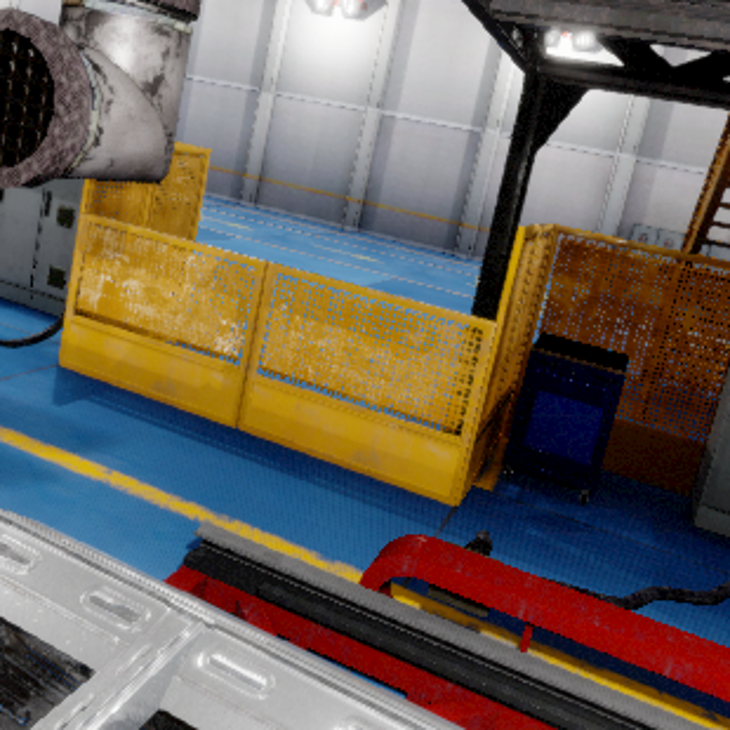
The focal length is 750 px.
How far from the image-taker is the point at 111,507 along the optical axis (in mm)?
5023

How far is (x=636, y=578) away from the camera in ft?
18.5

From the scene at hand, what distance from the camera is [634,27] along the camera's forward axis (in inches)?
147

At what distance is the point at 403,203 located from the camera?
2440 centimetres

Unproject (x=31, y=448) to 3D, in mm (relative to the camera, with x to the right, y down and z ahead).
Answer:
(-2420, 572, 5554)

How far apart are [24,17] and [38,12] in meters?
30.9

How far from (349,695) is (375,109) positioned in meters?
24.5

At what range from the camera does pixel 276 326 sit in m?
6.41

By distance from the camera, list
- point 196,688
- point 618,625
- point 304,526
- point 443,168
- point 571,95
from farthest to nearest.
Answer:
1. point 443,168
2. point 571,95
3. point 304,526
4. point 618,625
5. point 196,688

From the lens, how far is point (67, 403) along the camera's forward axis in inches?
254

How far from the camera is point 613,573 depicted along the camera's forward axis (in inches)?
222

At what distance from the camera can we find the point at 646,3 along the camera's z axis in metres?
3.65

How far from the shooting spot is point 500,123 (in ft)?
74.3

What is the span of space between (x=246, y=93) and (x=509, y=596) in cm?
2473

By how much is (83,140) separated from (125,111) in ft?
0.70

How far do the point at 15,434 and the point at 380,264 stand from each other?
13.5 m

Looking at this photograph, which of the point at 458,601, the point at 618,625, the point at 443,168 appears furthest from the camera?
the point at 443,168

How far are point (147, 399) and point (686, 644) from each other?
15.8ft

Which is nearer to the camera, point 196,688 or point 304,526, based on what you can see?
point 196,688

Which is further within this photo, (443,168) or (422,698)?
(443,168)

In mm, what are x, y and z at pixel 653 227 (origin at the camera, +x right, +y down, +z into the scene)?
(8489, -4157, 21957)

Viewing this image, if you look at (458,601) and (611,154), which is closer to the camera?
(458,601)

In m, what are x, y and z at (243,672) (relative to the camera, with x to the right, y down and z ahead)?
(-0.16, 0.40, 1.07)
